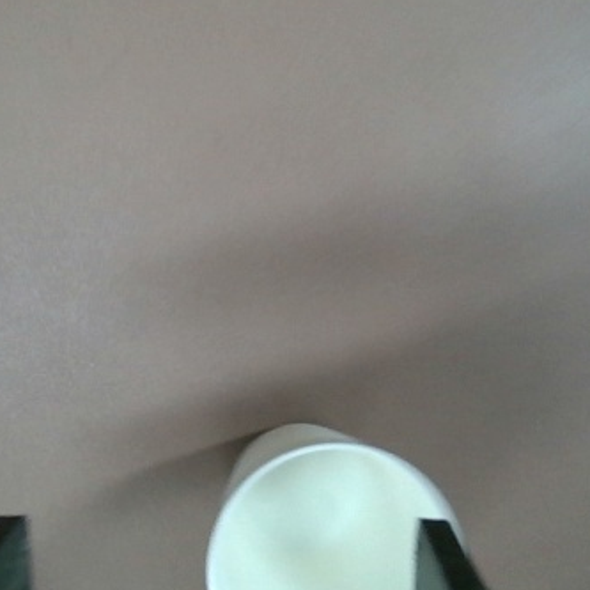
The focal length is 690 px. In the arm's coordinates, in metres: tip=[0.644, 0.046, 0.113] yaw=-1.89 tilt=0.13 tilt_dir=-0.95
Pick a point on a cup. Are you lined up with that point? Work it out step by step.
Cup: pixel (312, 551)
Going straight down, the gripper lands at: (219, 509)
Offset right in the image ≈ 0.038 m
Offset up in the image ≈ -0.038 m
Image right, in the arm's axes = (cos(yaw), sin(yaw)) = (cos(-1.89), sin(-1.89)) = (-0.314, -0.949)
Image up, in the arm's axes = (-sin(yaw), cos(yaw)) = (0.949, -0.314)
Move = offset right · image right + offset up · image up = 0.038 · (-0.314, -0.949) + (-0.038) · (0.949, -0.314) = (-0.048, -0.024) m
New position = tip + move = (0.644, 0.046) + (-0.048, -0.024) = (0.596, 0.022) m
Length of the move = √((-0.048)² + (-0.024)²) = 0.054 m
Lined up (within 0.02 m)? 0.054 ≥ 0.02, so no
